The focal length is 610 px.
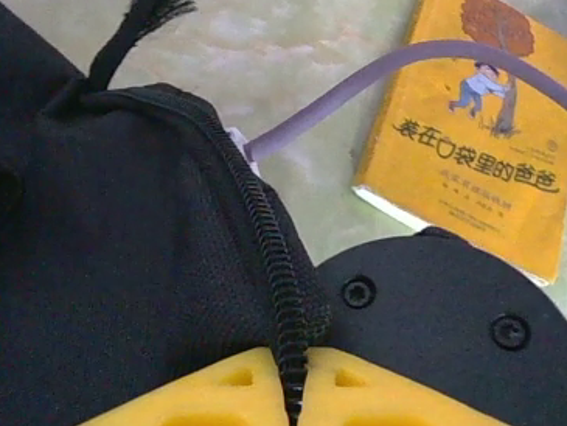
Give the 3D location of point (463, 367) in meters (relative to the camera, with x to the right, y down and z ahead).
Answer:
(0.029, 0.025, 0.102)

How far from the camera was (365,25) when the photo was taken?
1.401ft

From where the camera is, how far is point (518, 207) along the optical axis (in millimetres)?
409

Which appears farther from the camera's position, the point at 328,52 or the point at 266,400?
the point at 328,52

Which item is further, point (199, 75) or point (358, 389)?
point (199, 75)

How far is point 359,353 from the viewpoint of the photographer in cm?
10.7

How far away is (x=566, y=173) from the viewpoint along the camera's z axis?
0.43 m

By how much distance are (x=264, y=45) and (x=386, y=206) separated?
12.9cm

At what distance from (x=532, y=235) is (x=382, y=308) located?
1.087 ft

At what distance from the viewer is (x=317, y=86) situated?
396mm

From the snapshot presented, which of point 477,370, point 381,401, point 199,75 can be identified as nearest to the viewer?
point 381,401

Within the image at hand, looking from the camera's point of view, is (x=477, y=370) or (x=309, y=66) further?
(x=309, y=66)

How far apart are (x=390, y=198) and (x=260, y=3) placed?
0.507 ft

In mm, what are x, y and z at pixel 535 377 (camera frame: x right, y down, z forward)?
(40, 26, 99)

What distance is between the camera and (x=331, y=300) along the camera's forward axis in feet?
0.37

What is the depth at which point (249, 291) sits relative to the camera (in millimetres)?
102

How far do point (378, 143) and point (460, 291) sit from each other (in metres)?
0.29

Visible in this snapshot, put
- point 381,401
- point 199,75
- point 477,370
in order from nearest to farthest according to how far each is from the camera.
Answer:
1. point 381,401
2. point 477,370
3. point 199,75

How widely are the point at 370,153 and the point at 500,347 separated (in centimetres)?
29.1

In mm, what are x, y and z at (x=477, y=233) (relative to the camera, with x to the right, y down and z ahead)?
(124, 13, 392)

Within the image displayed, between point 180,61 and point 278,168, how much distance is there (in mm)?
88

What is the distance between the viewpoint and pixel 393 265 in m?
0.11

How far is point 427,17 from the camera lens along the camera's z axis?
437 millimetres
